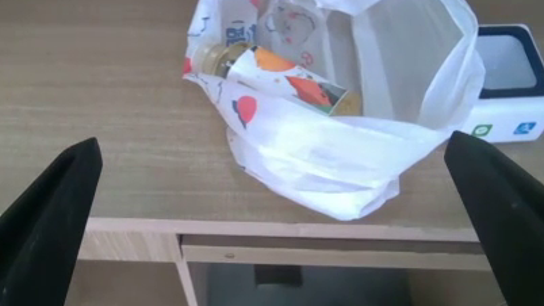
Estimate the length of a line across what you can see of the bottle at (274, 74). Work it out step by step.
True span ≈ 18.0 cm
Endpoints: (197, 49), (360, 102)
Span in pixels = √((360 − 197)² + (102 − 49)²) = 171 px
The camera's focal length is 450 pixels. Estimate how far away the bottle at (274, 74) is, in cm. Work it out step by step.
Distance = focal length × true span / span in pixels = 450 × 18.0 / 171 = 47.4 cm
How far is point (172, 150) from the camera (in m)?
0.452
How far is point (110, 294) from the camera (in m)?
0.964
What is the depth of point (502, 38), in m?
0.464
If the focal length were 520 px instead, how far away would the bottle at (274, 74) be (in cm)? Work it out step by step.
Distance = focal length × true span / span in pixels = 520 × 18.0 / 171 = 54.7 cm
